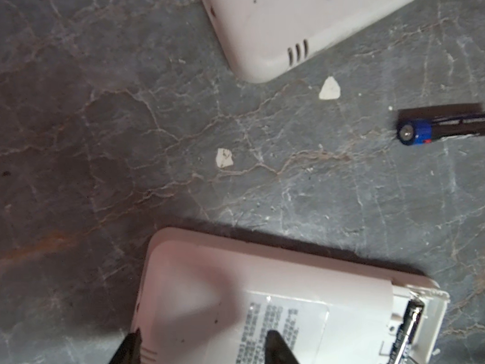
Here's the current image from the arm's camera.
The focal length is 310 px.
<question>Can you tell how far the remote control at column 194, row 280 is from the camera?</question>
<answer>10.5cm</answer>
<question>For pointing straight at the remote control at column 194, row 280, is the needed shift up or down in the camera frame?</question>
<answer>up</answer>
